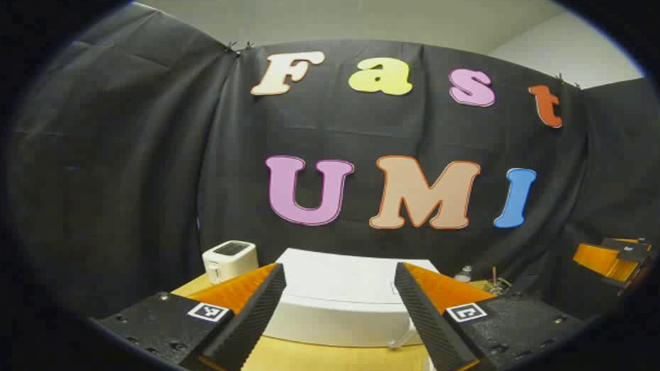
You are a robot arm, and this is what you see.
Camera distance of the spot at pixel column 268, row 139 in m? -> 0.665 m
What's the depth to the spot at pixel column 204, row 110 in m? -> 0.710 m
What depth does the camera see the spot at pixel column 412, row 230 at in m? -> 0.603 m
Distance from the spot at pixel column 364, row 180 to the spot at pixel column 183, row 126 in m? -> 0.663 m
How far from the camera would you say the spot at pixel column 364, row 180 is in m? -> 0.625 m
